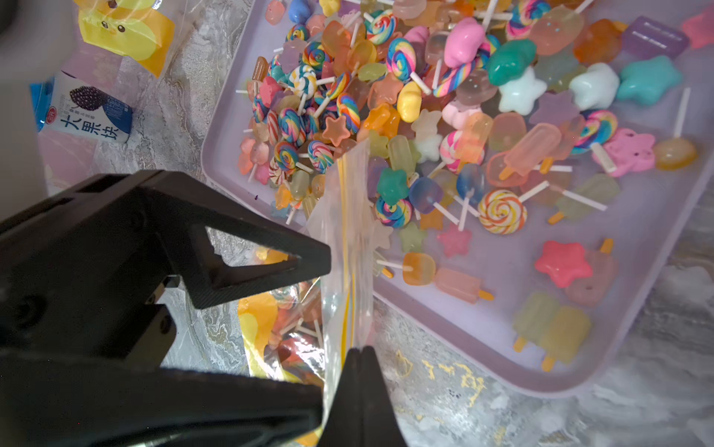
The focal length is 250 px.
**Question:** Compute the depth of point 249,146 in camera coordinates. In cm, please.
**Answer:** 26.8 centimeters

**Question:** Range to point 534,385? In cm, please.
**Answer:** 13.8 centimeters

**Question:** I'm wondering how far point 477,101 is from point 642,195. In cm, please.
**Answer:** 9.6 centimeters

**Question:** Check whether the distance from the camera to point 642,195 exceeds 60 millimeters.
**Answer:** yes

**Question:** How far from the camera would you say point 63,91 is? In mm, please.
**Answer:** 343 millimeters

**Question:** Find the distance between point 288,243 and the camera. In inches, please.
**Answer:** 4.4 inches

